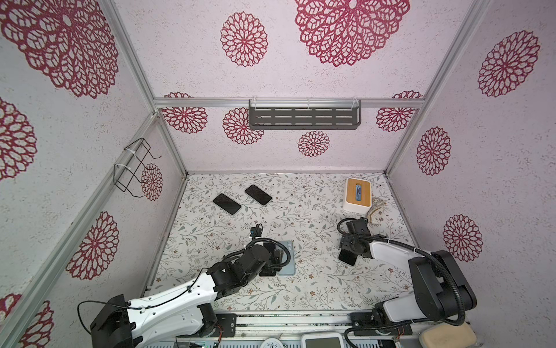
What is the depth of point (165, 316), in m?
0.47
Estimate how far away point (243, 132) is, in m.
1.08
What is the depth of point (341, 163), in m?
1.26
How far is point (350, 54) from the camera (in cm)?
81.4
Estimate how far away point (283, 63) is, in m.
0.84
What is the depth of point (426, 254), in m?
0.50
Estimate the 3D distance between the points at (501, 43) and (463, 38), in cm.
14.0
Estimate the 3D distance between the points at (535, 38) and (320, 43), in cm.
58.3
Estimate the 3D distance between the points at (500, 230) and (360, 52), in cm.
75.9
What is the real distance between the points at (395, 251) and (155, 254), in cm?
96.7
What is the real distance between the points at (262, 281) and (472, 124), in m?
0.95
